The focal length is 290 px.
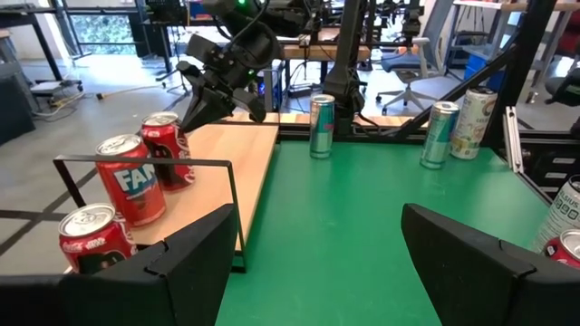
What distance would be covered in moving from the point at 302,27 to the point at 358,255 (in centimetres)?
38.2

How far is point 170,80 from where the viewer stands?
373.3 centimetres

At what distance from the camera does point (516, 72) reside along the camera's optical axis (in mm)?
649

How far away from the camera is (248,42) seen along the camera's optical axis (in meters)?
0.45

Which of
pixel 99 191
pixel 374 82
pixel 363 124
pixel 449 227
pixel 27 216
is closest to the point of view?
pixel 449 227

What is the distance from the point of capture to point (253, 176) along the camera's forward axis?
0.54 metres

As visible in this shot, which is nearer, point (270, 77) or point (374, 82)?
point (270, 77)

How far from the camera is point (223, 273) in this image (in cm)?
9.1

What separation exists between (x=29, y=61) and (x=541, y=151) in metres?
4.74

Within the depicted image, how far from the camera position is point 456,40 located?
4.17m

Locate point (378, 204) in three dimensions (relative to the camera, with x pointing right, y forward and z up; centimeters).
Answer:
(16.0, 54.8, -7.1)

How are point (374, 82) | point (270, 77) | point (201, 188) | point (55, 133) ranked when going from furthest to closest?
point (374, 82) > point (55, 133) > point (270, 77) > point (201, 188)

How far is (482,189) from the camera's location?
59.5 centimetres

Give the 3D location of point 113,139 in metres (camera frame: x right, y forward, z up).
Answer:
(-0.236, 0.385, 0.035)

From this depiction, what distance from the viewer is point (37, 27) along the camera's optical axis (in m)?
2.75

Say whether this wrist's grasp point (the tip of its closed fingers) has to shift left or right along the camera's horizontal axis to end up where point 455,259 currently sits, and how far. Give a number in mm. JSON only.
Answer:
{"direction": "right", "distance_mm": 33}

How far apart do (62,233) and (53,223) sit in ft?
5.33

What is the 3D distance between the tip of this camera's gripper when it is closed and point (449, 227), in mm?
43

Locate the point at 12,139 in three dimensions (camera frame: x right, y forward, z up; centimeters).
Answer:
(-222.7, 230.4, 20.8)

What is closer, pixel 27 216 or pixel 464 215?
pixel 464 215

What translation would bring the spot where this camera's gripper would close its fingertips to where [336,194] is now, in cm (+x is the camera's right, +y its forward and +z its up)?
(7.6, 46.5, -3.6)

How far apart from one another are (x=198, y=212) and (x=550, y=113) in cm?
339.3

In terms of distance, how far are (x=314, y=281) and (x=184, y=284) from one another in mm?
364

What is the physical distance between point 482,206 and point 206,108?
52.8 cm

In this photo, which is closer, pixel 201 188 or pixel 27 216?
pixel 201 188

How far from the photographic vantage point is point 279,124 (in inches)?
31.85

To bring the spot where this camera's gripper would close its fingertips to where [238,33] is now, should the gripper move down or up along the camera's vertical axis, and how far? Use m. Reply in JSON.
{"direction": "up", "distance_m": 0.218}
